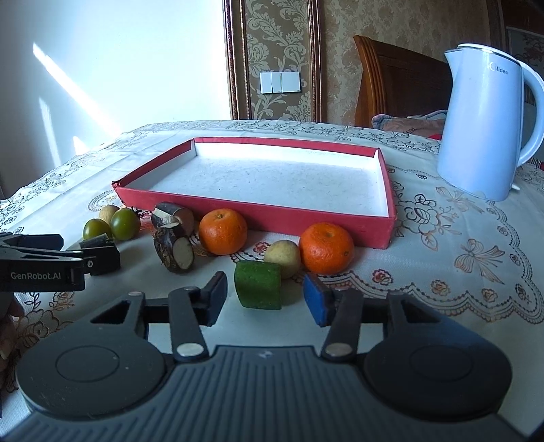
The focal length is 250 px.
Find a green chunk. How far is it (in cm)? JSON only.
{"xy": [257, 281], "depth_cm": 15.4}
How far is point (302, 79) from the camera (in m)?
0.965
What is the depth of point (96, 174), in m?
0.427
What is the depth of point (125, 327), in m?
0.060
